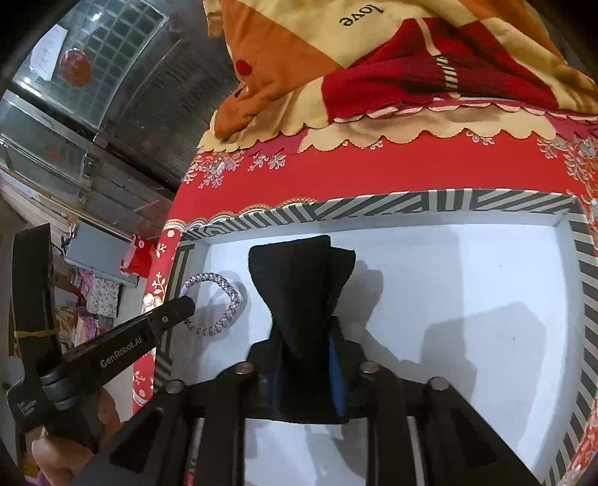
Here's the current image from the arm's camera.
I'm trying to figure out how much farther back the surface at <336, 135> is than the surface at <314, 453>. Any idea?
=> 7.9 centimetres, approximately.
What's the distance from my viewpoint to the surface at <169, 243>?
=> That's 29.1 centimetres.
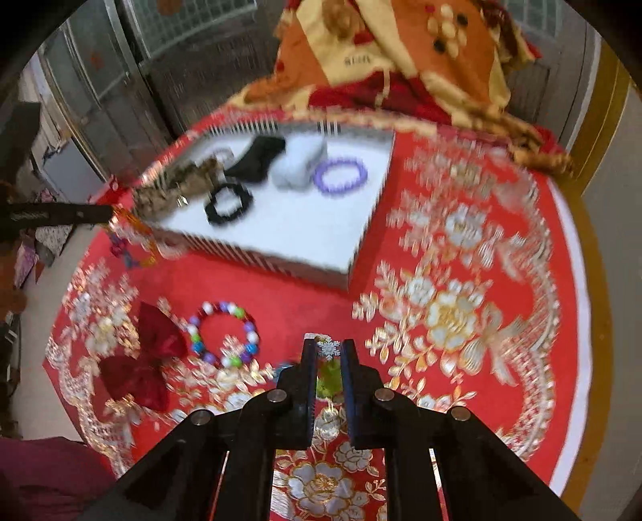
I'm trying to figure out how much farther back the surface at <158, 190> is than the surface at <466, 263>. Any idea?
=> 6.0 centimetres, approximately.
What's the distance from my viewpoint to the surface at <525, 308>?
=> That's 18.7 centimetres.
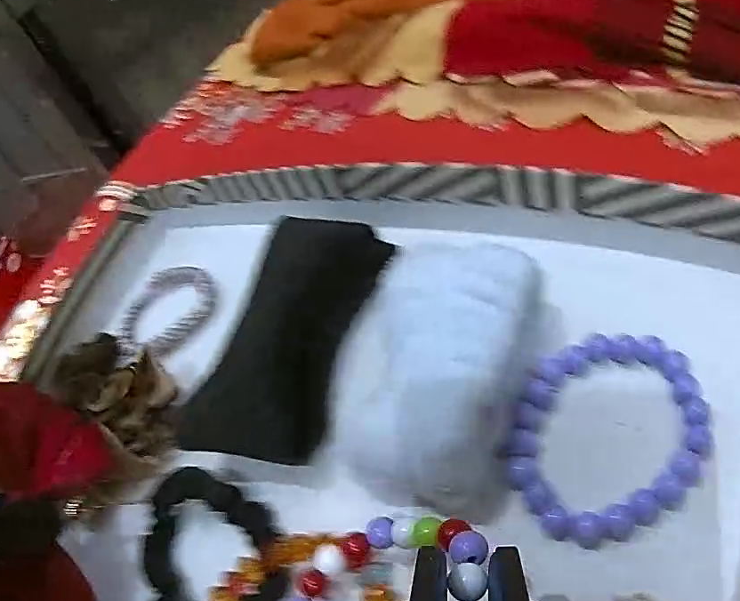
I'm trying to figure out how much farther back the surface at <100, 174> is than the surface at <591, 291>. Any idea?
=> 99.2 centimetres, approximately.
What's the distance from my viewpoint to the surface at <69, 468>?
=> That's 18.1 centimetres.
